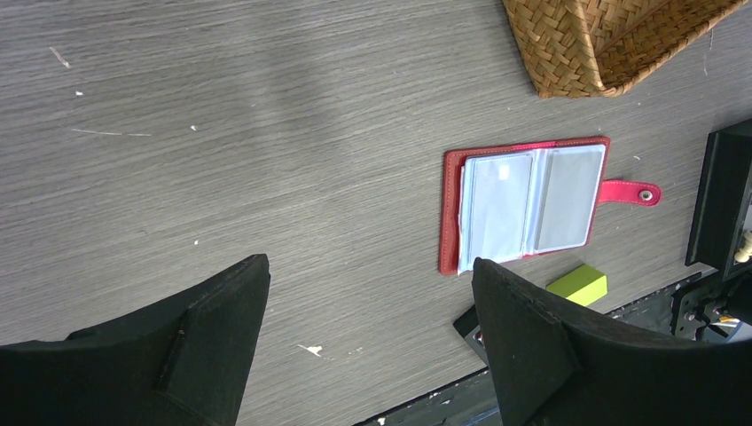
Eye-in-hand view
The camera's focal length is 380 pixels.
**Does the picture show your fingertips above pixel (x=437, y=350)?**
yes

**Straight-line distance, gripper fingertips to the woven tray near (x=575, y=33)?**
19.0 cm

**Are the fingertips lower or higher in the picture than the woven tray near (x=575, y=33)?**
lower

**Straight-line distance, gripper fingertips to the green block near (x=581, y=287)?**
29.1 cm

